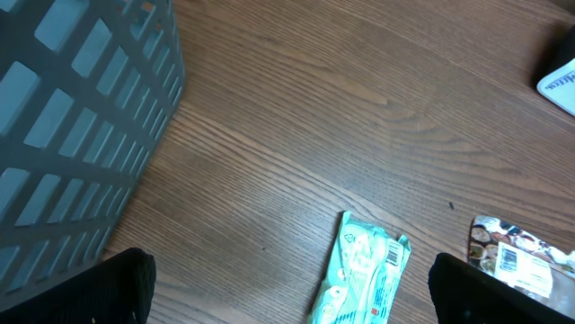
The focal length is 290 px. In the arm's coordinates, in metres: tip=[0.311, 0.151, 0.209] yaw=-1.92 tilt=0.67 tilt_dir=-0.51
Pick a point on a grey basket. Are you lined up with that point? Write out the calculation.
Grey basket: pixel (92, 63)
Where the gripper would land if lowered vertically: (262, 236)
Offset right in the image ≈ -0.089 m
Offset up in the image ≈ 0.088 m
Image right, in the arm's axes = (cos(yaw), sin(yaw)) = (cos(-1.92), sin(-1.92)) = (-0.342, -0.940)
Image up, in the arm's axes = (-sin(yaw), cos(yaw)) = (0.940, -0.342)
Move = offset right * image right + offset up * image up = -0.089 * (-0.342, -0.940) + 0.088 * (0.940, -0.342) = (0.113, 0.054) m
New position = tip + move = (0.311, 0.151) + (0.113, 0.054) = (0.424, 0.205) m
Distance to move = sqrt(0.113^2 + 0.054^2) = 0.125 m
Lined up (within 0.02 m)? 0.125 >= 0.02, so no
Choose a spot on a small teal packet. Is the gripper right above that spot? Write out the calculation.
Small teal packet: pixel (368, 260)
Where the gripper would land if lowered vertically: (262, 236)
Offset right in the image ≈ 0.106 m
Offset up in the image ≈ -0.023 m
Image right, in the arm's axes = (cos(yaw), sin(yaw)) = (cos(-1.92), sin(-1.92)) = (-0.342, -0.940)
Image up, in the arm's axes = (-sin(yaw), cos(yaw)) = (0.940, -0.342)
Move = offset right * image right + offset up * image up = 0.106 * (-0.342, -0.940) + (-0.023) * (0.940, -0.342) = (-0.058, -0.092) m
New position = tip + move = (0.311, 0.151) + (-0.058, -0.092) = (0.253, 0.059) m
Distance to move = sqrt((-0.058)^2 + (-0.092)^2) = 0.109 m
Lined up (within 0.02 m)? 0.109 >= 0.02, so no
